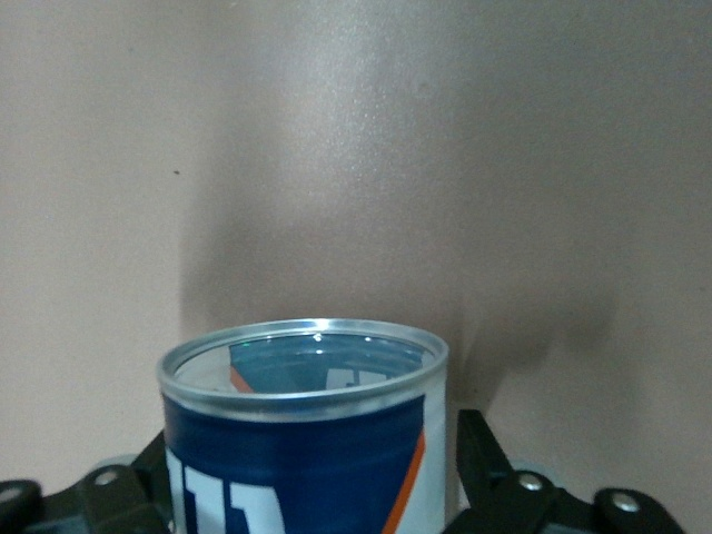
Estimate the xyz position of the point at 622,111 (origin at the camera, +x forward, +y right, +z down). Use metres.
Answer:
(0.137, 0.085, -0.051)

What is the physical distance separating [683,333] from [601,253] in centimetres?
3.8

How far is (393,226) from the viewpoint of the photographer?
0.489 feet

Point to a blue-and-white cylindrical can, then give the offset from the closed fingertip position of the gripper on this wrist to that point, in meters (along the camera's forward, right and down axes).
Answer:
[304, 439], offset (-0.079, -0.001, -0.029)

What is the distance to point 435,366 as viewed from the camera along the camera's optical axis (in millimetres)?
139

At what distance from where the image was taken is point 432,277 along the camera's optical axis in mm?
149

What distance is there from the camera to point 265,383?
0.143 m

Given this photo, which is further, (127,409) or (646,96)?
(127,409)

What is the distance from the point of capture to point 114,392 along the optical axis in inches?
6.57

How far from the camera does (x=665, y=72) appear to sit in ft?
0.443

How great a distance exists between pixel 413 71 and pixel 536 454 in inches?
5.46

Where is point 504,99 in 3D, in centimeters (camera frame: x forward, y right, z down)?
(14.1, 4.8, -5.7)

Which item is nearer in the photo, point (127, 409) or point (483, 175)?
point (483, 175)

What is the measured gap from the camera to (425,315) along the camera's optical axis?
0.151 meters

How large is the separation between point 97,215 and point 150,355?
0.056 metres

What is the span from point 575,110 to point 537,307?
6.6 cm

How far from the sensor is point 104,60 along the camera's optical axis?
15.5 cm
